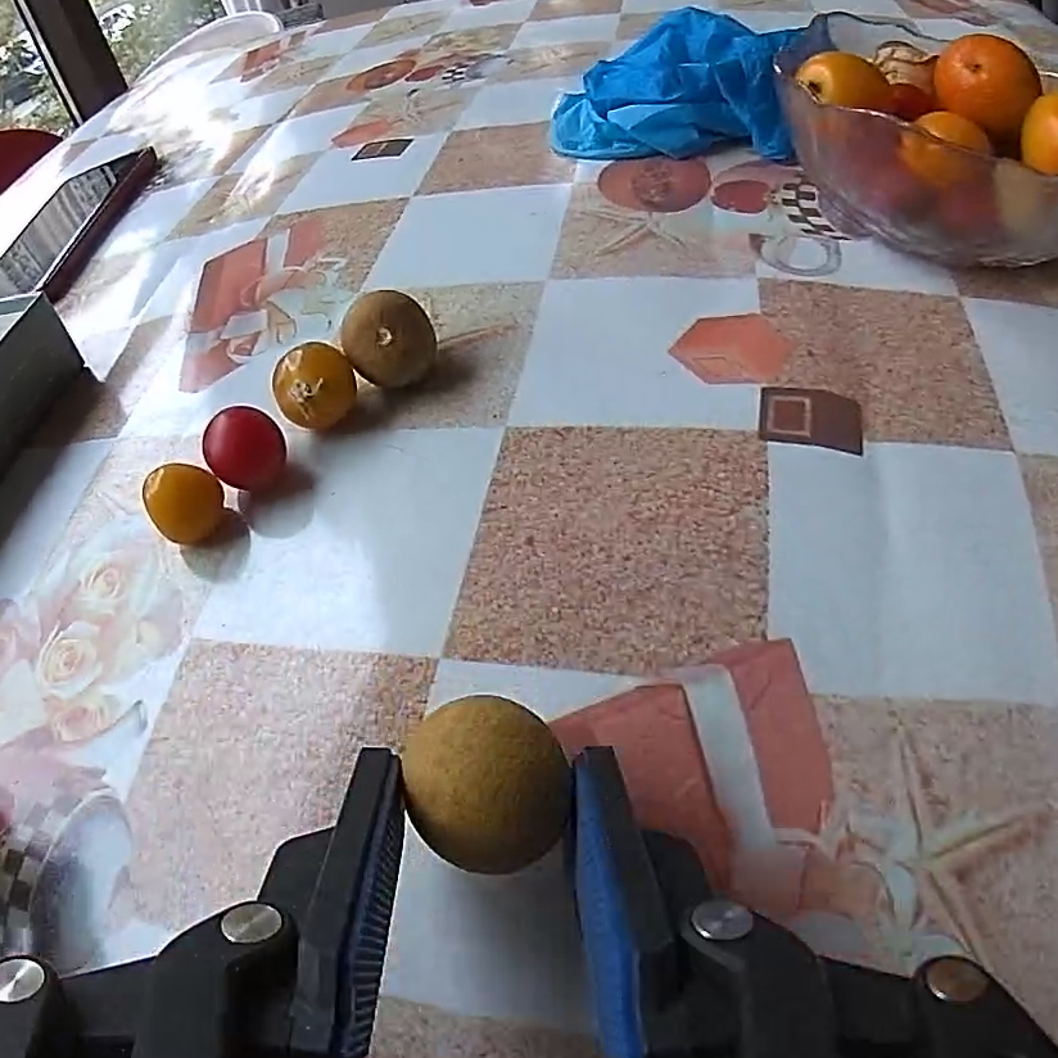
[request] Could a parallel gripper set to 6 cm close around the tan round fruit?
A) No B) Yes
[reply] B) Yes
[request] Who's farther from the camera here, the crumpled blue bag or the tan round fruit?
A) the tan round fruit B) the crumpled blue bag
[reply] B) the crumpled blue bag
